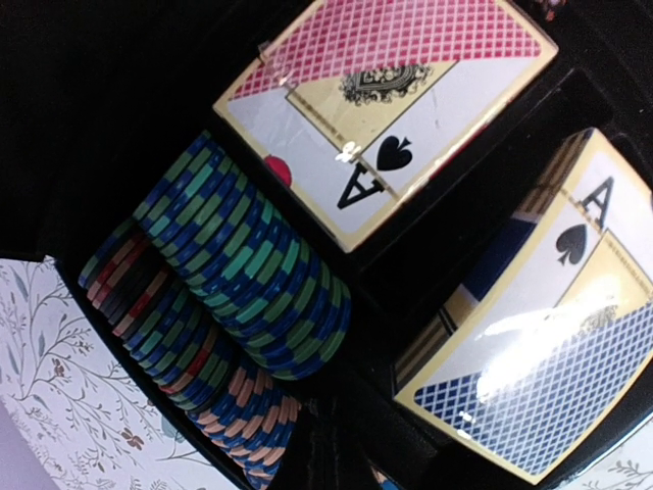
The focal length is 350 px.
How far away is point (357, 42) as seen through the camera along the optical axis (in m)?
0.090

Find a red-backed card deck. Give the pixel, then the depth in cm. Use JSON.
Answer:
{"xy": [389, 112], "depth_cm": 9.1}

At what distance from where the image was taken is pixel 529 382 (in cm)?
7.7

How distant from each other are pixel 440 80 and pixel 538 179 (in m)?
0.041

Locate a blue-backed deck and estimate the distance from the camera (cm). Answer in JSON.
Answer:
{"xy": [541, 337], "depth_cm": 7.6}

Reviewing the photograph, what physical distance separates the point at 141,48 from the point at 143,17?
0.035 ft

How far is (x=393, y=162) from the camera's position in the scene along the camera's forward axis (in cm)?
9.4

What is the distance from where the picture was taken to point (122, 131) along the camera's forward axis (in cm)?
10.2

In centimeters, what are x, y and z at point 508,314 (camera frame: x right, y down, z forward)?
(4.6, 1.9, 7.8)

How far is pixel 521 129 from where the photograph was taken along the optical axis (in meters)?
0.090

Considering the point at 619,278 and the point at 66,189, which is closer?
the point at 619,278

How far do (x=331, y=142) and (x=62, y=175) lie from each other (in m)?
0.102

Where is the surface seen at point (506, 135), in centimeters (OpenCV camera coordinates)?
(5.5, -3.2, 9.2)

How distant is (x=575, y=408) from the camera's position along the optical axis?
75mm

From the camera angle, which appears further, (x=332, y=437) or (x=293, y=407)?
(x=293, y=407)

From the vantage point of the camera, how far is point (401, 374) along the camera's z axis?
3.61 inches

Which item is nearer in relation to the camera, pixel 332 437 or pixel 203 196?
pixel 332 437

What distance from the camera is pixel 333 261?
105mm

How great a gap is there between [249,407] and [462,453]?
8.5 cm
